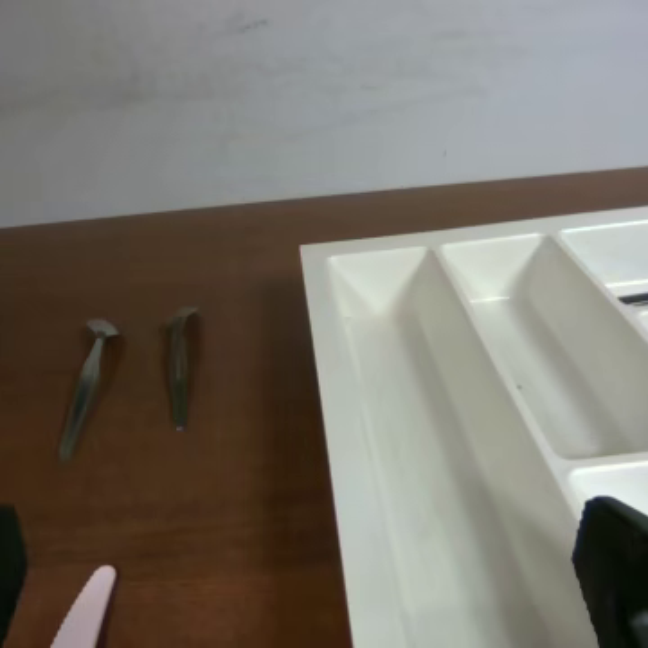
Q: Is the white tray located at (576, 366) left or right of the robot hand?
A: right
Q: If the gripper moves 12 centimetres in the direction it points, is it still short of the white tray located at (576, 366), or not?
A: Yes.
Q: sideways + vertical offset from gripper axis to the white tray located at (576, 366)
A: 16.9 centimetres right / 10.9 centimetres down.
